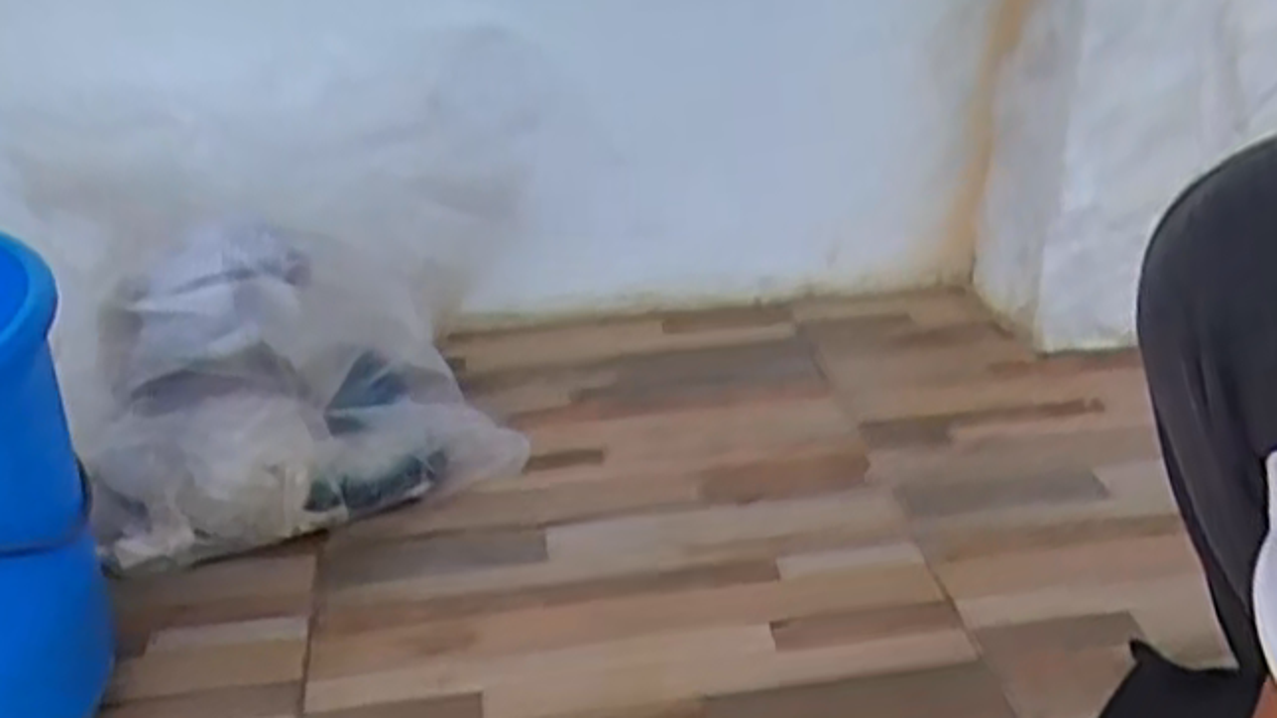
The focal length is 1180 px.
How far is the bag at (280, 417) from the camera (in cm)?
81.7
